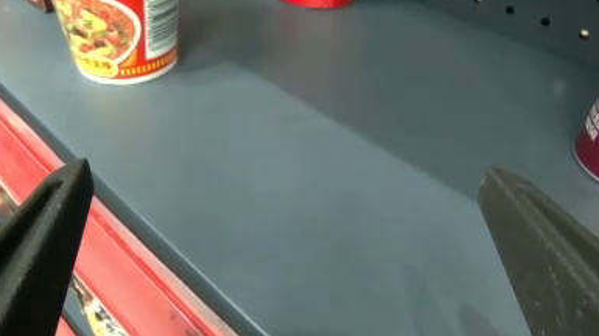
The matte grey shelf at (349, 148) appears at a camera distance of 0.30 meters.
As far as I can tell, the spot at pixel (531, 170) is 0.29 meters from the camera.
Relative to the camera, the spot at pixel (259, 165) sits at a depth of 0.28 meters.
As far as I can tell, the spot at pixel (162, 44) is 0.32 meters from the camera.
